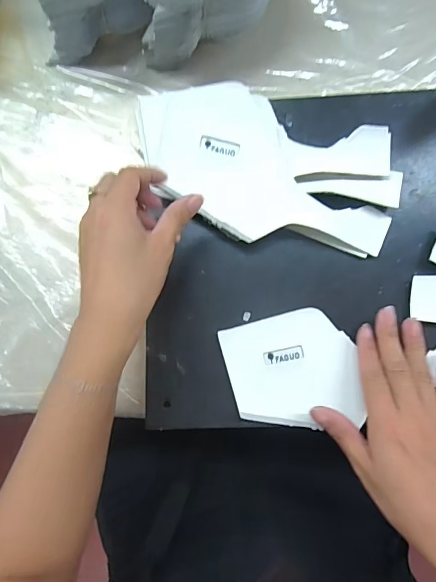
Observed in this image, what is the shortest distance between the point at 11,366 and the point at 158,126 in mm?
263

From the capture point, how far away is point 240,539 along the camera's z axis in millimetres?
363

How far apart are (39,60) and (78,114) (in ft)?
0.25

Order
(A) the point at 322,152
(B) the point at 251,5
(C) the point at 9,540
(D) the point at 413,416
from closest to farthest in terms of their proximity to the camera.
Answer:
(C) the point at 9,540 < (D) the point at 413,416 < (A) the point at 322,152 < (B) the point at 251,5

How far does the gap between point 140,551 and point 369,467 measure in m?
0.23

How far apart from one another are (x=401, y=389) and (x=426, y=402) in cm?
2.2

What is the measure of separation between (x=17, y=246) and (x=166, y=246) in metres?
0.19

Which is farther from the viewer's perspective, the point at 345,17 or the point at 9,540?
the point at 345,17

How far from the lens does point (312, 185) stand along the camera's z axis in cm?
33.4

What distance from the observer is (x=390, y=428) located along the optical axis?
0.29 metres

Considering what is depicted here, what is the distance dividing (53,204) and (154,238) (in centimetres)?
17.0

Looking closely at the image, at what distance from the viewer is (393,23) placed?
15.10 inches

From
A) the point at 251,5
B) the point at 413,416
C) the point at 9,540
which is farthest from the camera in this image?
the point at 251,5

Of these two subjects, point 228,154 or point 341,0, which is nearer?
point 228,154

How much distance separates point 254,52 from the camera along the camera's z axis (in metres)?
0.40

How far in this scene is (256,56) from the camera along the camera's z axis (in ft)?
1.30

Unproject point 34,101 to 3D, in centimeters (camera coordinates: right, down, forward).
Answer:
(-18.9, -19.5, 39.9)

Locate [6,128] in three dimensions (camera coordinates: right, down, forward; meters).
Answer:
(-0.217, -0.167, 0.398)

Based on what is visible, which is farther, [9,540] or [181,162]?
[181,162]

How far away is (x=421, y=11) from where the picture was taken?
1.258 ft

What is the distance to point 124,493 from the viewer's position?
415 mm

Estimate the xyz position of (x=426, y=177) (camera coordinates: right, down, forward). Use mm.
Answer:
(187, -102, 348)

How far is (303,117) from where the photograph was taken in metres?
0.36
